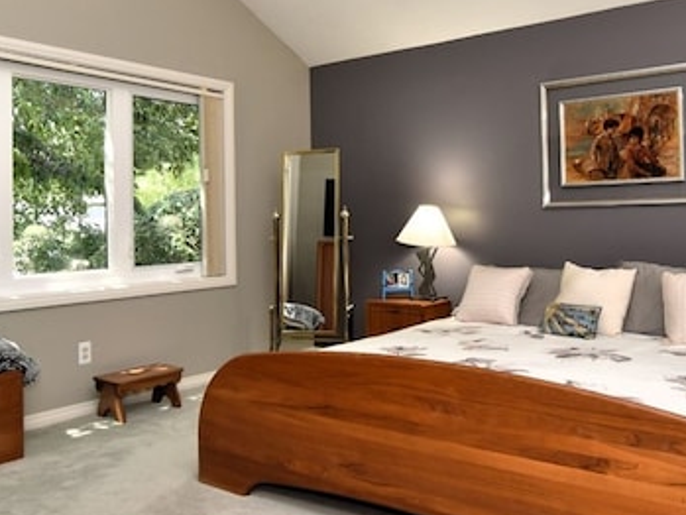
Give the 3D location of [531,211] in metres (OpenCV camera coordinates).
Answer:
(1.22, -0.30, 4.30)

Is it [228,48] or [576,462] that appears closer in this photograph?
[576,462]

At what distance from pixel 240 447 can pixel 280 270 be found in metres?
2.32

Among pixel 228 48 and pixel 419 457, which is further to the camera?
pixel 228 48

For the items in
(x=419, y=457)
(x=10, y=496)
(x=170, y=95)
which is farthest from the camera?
(x=170, y=95)

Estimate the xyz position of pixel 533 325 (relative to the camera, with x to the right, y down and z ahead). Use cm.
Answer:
(104, 37, 366)

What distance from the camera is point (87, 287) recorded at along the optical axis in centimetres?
426

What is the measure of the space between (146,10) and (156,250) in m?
1.53

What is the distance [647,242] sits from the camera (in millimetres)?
3825

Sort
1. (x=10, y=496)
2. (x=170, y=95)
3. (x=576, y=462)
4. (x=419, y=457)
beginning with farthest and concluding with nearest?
(x=170, y=95) > (x=10, y=496) > (x=419, y=457) > (x=576, y=462)

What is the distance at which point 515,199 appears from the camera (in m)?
4.36

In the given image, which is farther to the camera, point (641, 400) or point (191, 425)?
point (191, 425)

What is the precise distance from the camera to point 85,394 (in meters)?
4.17

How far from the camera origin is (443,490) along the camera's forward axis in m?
2.26

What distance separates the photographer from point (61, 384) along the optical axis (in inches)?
160

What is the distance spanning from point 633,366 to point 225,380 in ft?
5.38

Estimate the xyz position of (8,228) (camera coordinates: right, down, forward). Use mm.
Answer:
(-1781, -166, 3908)

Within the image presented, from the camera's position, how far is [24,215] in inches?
158

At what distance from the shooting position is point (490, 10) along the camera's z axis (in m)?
4.19

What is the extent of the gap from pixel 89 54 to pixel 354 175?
2033 mm

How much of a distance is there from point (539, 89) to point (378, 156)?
1.36m

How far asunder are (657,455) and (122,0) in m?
3.86

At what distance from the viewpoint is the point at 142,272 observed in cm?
459
